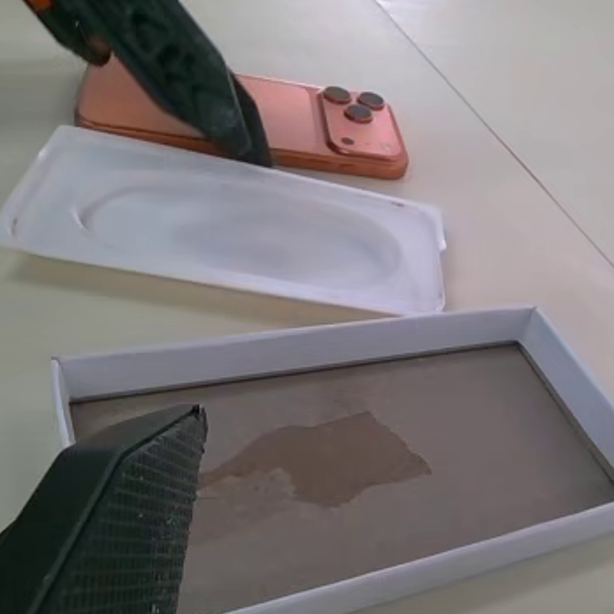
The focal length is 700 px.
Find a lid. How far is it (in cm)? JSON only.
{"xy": [104, 200], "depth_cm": 28.9}
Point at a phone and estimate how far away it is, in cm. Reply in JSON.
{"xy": [329, 129], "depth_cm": 35.4}
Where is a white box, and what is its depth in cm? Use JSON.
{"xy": [274, 353], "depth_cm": 24.1}
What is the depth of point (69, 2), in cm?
24.9
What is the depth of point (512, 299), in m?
0.32
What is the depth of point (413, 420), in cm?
24.8
